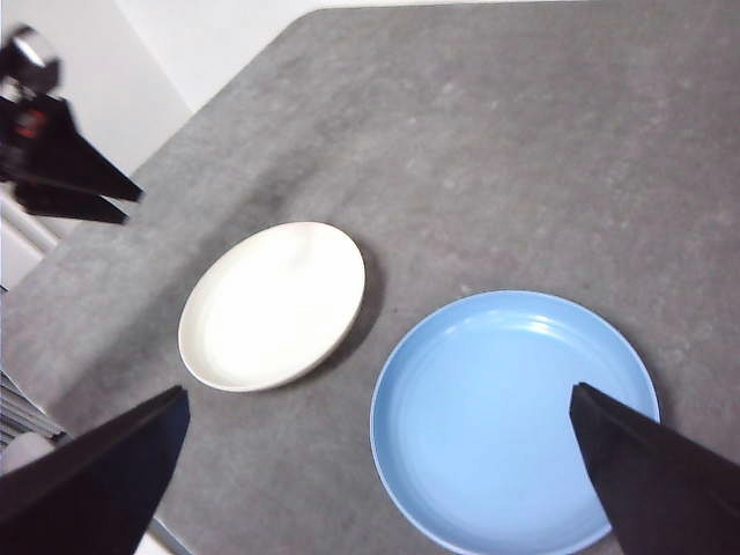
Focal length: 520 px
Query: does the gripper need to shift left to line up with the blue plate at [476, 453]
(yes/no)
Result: No
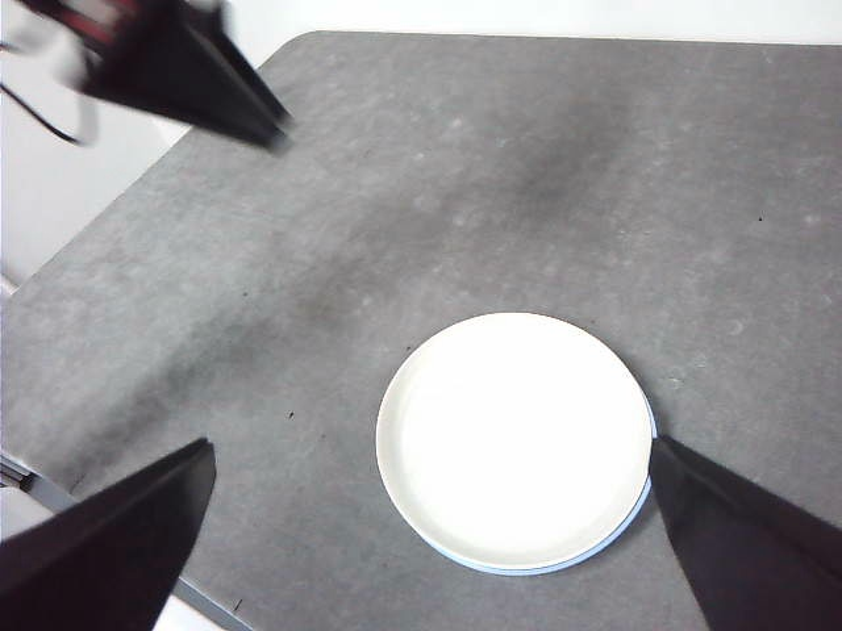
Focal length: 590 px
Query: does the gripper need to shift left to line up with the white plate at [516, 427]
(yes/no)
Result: No
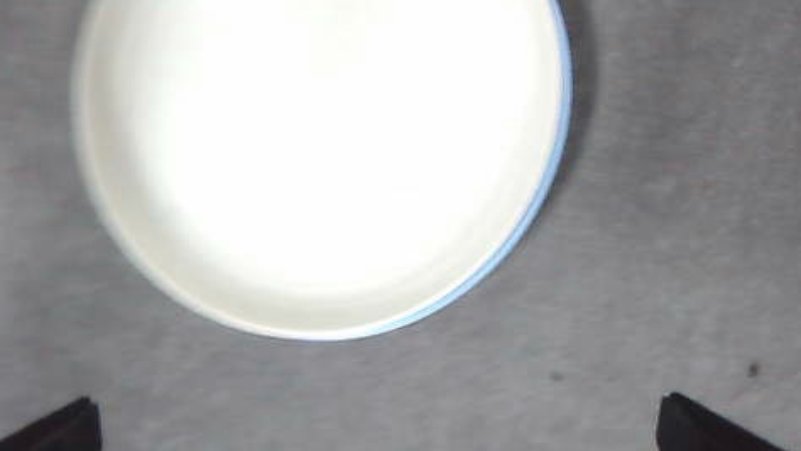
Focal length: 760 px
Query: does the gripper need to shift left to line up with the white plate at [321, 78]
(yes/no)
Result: Yes
